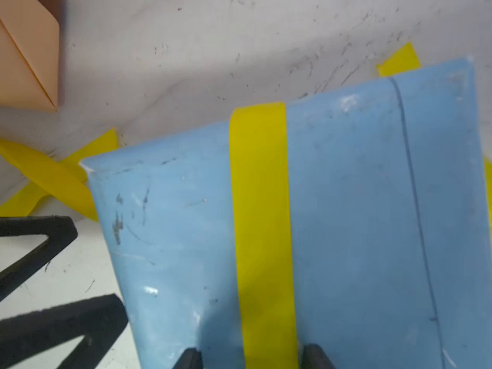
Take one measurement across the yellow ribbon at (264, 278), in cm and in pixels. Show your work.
True size ≈ 1.9 cm
Edges: (237, 280), (293, 276)
Size in pixels = √((293 − 237)² + (280 − 276)²) = 56 px
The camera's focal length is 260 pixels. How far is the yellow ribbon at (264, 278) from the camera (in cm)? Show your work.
Distance = focal length × true size ÷ size in pixels = 260 × 1.9 ÷ 56 = 8.8 cm
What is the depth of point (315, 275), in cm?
8.7
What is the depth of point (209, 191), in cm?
8.9
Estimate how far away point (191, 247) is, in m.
0.093
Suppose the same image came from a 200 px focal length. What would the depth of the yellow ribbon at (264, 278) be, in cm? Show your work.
Distance = focal length × true size ÷ size in pixels = 200 × 1.9 ÷ 56 = 6.8 cm
